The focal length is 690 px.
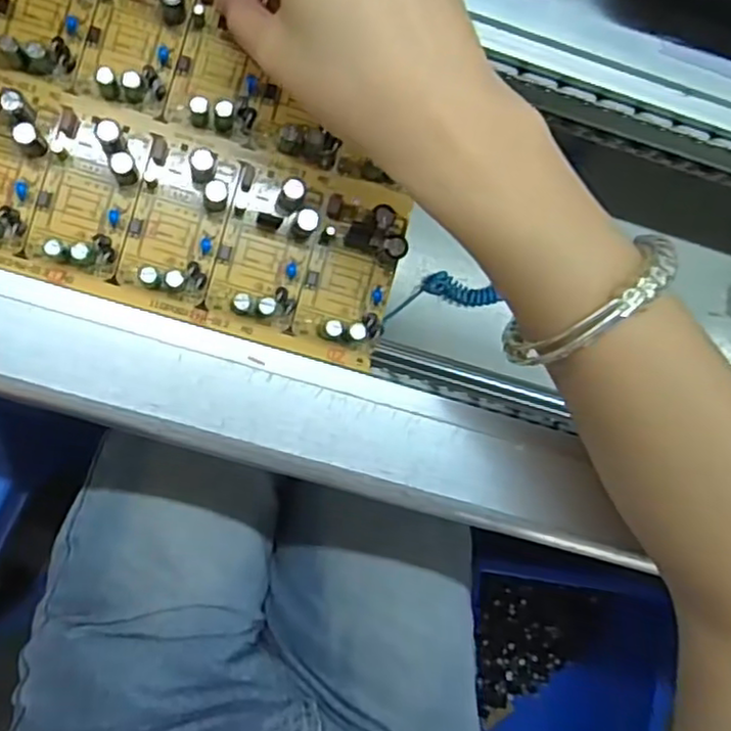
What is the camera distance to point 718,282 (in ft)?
1.515

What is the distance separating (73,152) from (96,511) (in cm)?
26.2

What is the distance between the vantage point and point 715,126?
0.335 metres

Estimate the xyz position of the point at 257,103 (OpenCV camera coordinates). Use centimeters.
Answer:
(-4.6, -11.1, 28.4)

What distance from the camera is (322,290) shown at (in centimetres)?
29.4

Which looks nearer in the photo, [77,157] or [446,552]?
[77,157]

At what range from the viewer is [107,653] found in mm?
426

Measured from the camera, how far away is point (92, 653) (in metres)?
0.424

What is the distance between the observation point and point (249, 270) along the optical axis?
288 mm

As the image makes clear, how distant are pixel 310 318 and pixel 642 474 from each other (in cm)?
14.0

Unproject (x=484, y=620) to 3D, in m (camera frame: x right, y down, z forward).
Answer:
(0.169, 0.370, 1.064)

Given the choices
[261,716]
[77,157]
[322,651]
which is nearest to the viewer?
[77,157]

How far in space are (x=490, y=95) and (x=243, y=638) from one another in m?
0.427

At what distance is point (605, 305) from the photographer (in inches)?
8.97

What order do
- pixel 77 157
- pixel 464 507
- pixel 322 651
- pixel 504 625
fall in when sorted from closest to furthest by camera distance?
pixel 77 157 < pixel 464 507 < pixel 322 651 < pixel 504 625

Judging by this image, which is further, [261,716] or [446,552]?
[446,552]

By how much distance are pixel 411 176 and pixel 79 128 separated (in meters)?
0.145

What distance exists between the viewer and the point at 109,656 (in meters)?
0.426

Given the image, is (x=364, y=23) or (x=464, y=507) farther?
(x=464, y=507)

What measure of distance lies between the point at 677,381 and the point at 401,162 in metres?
0.125

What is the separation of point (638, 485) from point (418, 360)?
0.139 m

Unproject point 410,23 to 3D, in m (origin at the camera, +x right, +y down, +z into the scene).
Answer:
(0.013, -0.104, 0.208)

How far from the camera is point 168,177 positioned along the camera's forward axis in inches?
10.96
